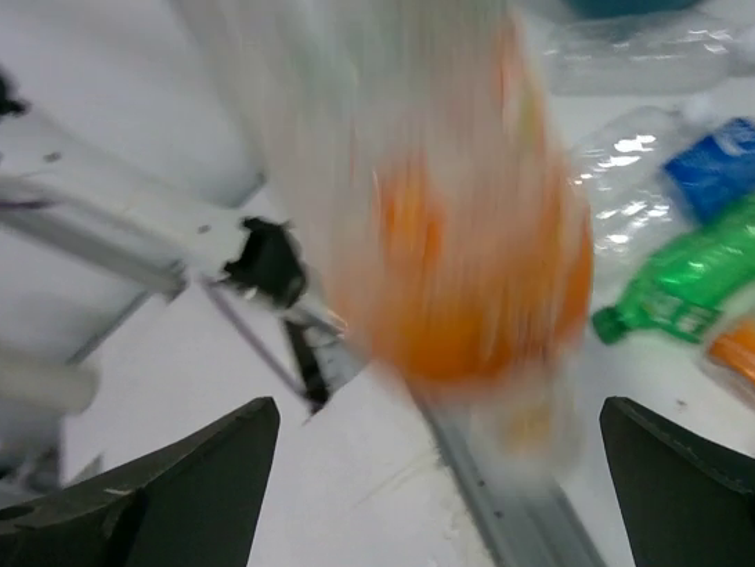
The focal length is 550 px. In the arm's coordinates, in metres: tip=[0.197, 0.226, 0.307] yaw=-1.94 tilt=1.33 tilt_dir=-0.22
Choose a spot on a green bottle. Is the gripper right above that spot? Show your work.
Green bottle: pixel (676, 293)
Where the gripper would land: (664, 516)
Offset right in the picture ≈ 0.044 m
Offset up in the picture ≈ 0.149 m
Picture right, in the arm's axes = (cos(yaw), sin(yaw)) = (cos(-1.94), sin(-1.94)) = (-0.361, -0.933)
Picture up, in the arm's axes = (-sin(yaw), cos(yaw)) = (0.933, -0.361)
Move = offset right * picture right + offset up * picture up = 0.044 * (-0.361, -0.933) + 0.149 * (0.933, -0.361) = (0.123, -0.095) m
New position = tip + move = (0.197, 0.226) + (0.123, -0.095) = (0.320, 0.131) m
Length of the move = sqrt(0.123^2 + (-0.095)^2) = 0.155 m
Lined up (within 0.02 m)? 0.155 >= 0.02, so no
